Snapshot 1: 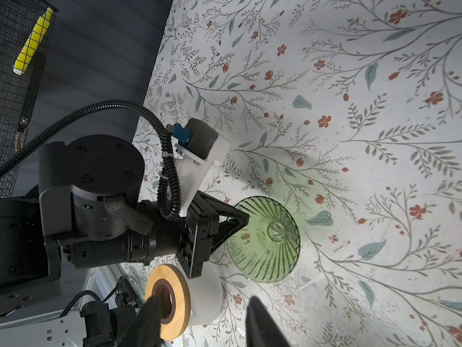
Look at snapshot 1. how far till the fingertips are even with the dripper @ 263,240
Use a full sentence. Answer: For the fingertips to be even with the dripper @ 263,240, the arm must advance 17.0 cm.
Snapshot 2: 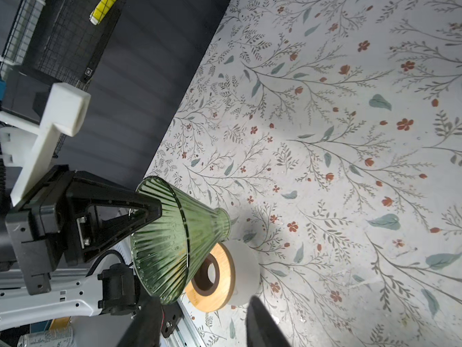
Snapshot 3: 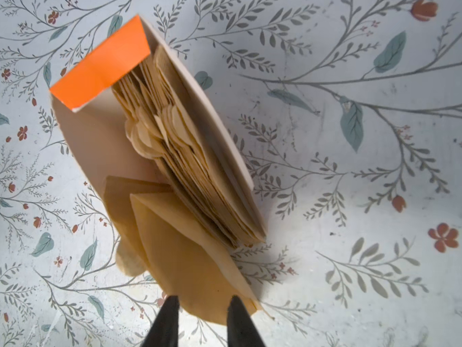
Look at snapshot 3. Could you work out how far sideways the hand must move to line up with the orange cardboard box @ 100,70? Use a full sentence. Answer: The arm's lateral step to align the jaws with the orange cardboard box @ 100,70 is 4.6 cm left.
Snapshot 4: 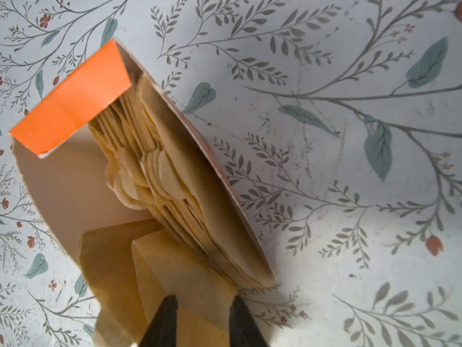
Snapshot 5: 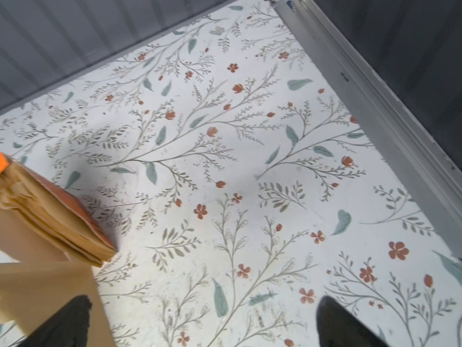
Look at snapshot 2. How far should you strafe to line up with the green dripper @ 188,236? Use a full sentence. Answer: The left/right displacement of the green dripper @ 188,236 relative to the tool tip is 1.0 cm left.
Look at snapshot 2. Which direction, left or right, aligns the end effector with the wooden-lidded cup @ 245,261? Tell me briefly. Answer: The wooden-lidded cup @ 245,261 is positioned to the gripper's right.
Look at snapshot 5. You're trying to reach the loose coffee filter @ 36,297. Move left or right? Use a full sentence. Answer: To center on the loose coffee filter @ 36,297, the arm must translate left.
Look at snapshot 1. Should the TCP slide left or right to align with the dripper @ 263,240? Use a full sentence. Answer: With respect to the fingers, the dripper @ 263,240 is located on the right.
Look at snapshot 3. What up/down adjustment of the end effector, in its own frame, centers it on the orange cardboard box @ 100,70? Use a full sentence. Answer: In the gripper frame, the vertical correction needed to align with the orange cardboard box @ 100,70 is 8.1 cm up.
